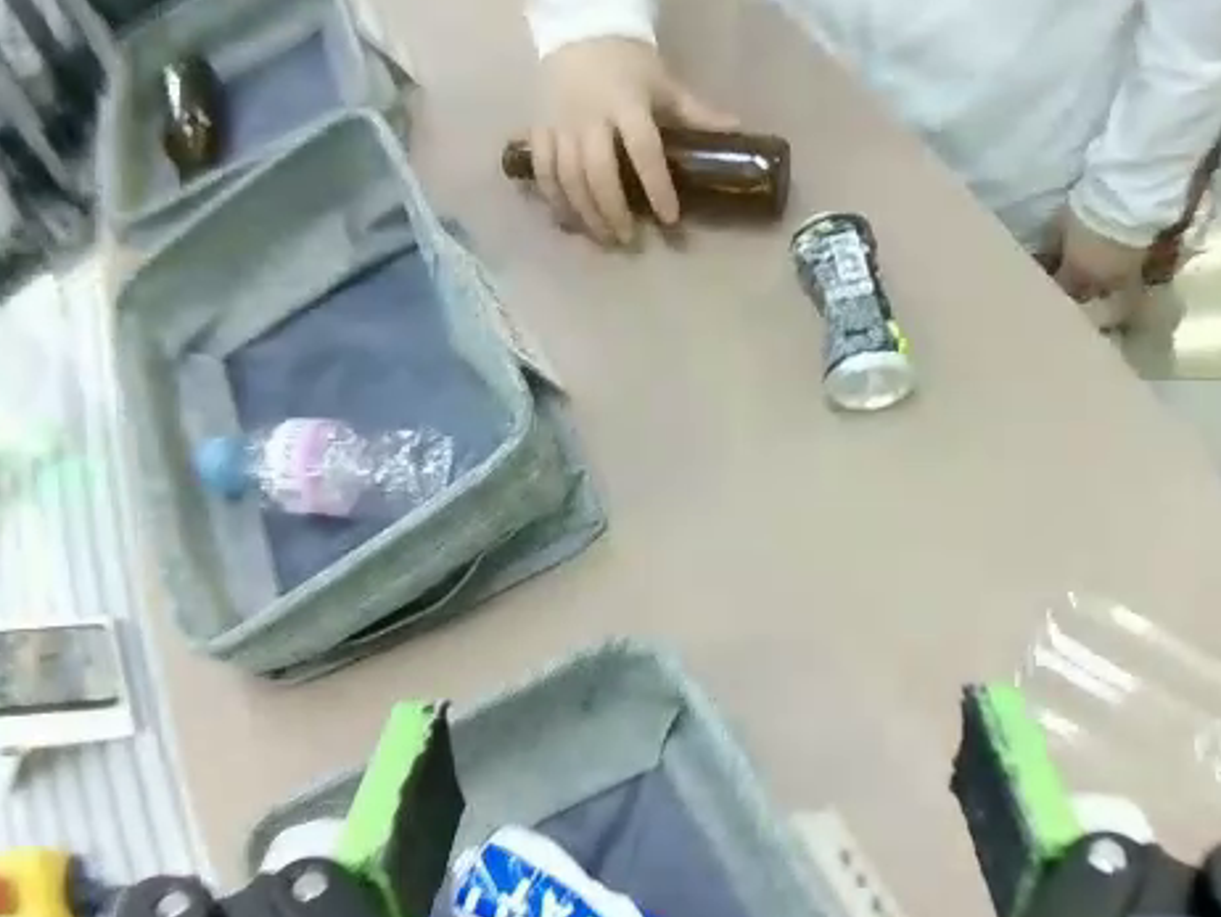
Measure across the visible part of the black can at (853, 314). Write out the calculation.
True size ≈ 11.7 cm
Edge pixels: (829, 215), (876, 408)
Size in pixels = √((876 − 829)² + (408 − 215)²) = 199 px
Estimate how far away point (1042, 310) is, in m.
0.556
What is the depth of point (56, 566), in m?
0.711
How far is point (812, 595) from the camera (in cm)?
48.6
